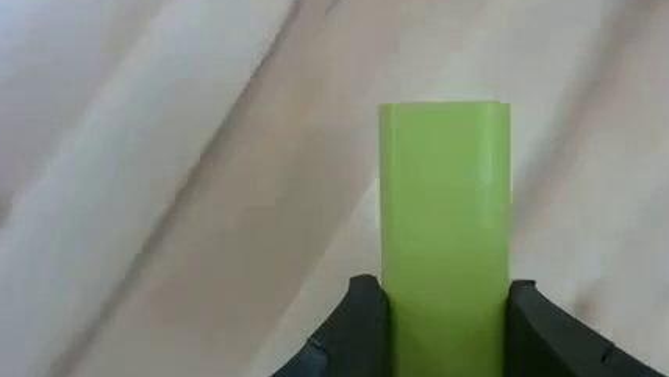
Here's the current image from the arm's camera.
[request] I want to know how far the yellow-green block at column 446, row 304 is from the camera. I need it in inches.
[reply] approximately 3.6 in
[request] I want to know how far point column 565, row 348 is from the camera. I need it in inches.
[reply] approximately 2.7 in
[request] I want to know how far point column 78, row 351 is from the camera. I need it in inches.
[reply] approximately 6.6 in
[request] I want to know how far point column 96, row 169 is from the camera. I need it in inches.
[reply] approximately 6.7 in
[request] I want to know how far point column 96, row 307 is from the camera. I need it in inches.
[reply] approximately 6.6 in
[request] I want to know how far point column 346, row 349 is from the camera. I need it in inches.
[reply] approximately 2.8 in
